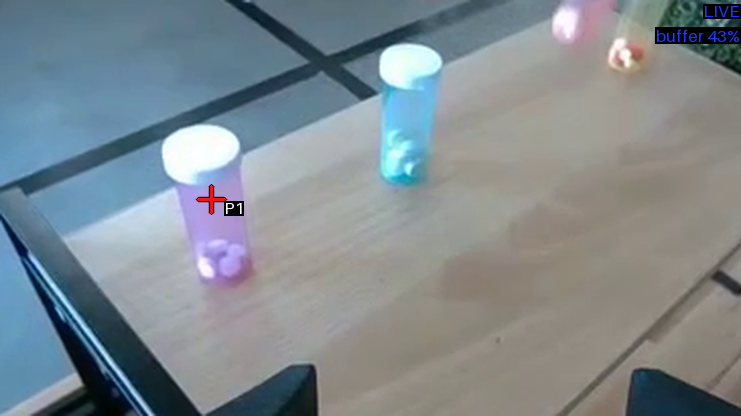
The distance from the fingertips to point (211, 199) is 16 centimeters.
